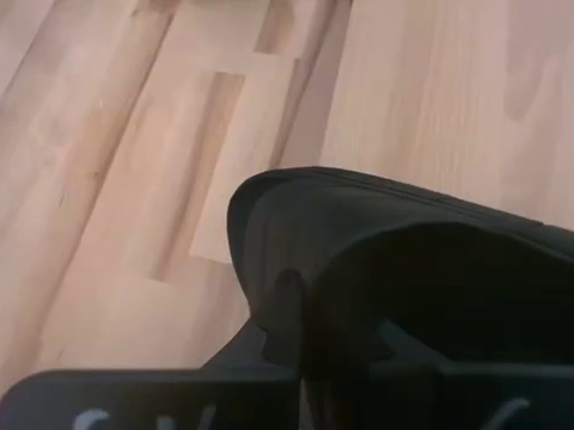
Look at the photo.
the spot at column 215, row 136 distance from viewpoint ... 34 centimetres
closer one (the spot at column 566, row 165, the spot at column 487, row 26) ... The spot at column 566, row 165
distance camera to the spot at column 348, row 62 ... 36 centimetres
the spot at column 396, row 137 distance from lens ... 32 centimetres
